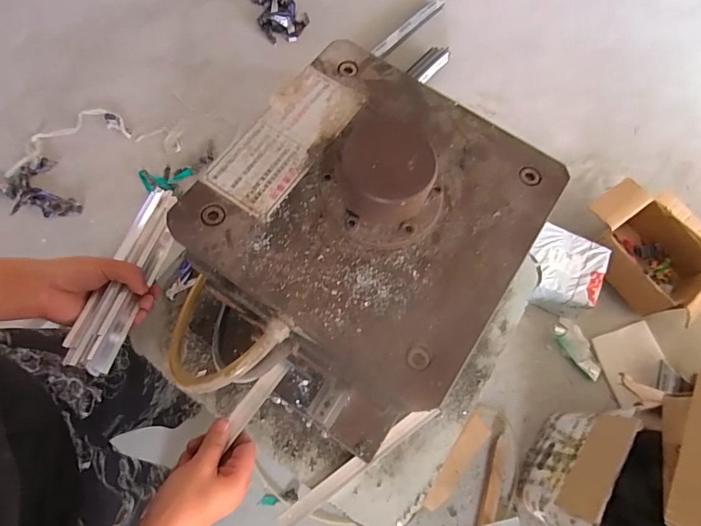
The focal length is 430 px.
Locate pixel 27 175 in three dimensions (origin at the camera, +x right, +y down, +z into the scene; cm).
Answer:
(-115.8, -31.5, 147.2)

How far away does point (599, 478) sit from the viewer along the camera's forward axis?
1.10 m

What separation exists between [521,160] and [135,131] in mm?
1734

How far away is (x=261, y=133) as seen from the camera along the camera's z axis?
12.91 inches

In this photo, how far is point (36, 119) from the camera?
165.7 centimetres

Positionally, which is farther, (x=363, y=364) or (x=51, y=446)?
(x=51, y=446)

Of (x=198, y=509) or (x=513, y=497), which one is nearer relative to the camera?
(x=198, y=509)

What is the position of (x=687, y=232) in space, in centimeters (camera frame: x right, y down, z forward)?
(112.8, -10.4, 152.6)

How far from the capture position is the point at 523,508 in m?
1.32

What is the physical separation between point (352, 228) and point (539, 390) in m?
1.39

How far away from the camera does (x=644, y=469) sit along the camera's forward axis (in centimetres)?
120.2

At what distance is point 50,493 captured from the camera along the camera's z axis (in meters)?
0.36

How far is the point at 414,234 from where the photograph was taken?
29.5 centimetres

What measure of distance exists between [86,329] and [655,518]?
4.590 feet

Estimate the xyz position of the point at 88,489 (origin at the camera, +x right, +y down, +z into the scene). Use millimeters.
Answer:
(-263, 227, 416)

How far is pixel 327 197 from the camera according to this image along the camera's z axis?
0.30m

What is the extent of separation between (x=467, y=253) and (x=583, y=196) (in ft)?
5.21

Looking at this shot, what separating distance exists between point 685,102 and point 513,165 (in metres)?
2.07

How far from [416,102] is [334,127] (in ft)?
0.24

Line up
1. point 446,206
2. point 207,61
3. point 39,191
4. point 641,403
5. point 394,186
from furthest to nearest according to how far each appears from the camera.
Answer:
1. point 207,61
2. point 39,191
3. point 641,403
4. point 446,206
5. point 394,186

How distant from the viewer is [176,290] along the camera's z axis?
0.54m

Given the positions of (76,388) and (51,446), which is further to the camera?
(76,388)

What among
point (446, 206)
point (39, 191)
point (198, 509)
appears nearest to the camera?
point (446, 206)
